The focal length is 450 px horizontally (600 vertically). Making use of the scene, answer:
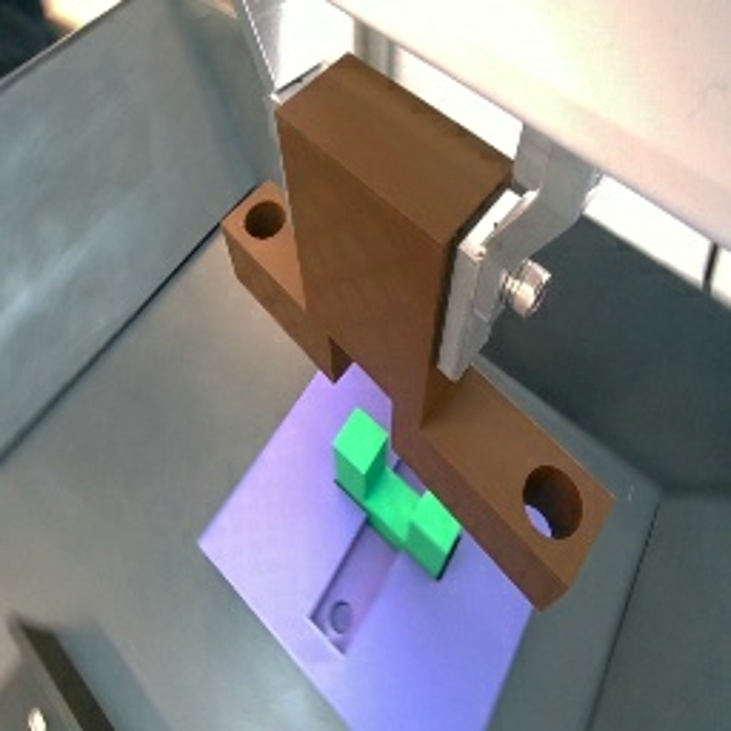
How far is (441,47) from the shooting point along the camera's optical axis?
77mm

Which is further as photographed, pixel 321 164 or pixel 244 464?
pixel 244 464

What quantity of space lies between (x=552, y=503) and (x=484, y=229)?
3.97 inches

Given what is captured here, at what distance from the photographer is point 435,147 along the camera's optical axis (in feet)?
0.375

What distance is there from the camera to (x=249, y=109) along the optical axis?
532mm

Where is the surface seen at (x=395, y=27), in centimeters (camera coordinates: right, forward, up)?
(0.7, 8.2, 4.7)

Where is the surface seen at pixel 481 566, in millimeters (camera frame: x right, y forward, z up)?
(96, 345, -118)

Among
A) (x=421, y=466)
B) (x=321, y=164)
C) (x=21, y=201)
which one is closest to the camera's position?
(x=321, y=164)

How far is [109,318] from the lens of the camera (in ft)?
1.618

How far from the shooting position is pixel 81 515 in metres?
0.421

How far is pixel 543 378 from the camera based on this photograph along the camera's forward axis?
450mm

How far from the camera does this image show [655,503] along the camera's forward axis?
41.7cm

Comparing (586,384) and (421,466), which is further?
(586,384)

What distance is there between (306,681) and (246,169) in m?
0.456

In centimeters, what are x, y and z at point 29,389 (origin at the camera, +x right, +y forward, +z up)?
(-33.7, 45.4, -1.9)

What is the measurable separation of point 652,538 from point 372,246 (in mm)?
405

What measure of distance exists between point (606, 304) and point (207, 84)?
19.06 inches

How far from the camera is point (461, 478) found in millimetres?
154

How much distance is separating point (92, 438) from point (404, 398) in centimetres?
41.5

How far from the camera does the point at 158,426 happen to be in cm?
45.6

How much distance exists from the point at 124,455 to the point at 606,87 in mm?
478

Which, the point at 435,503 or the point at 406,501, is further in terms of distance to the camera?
the point at 406,501

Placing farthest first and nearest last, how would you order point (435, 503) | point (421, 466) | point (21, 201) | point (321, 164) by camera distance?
point (21, 201), point (435, 503), point (421, 466), point (321, 164)
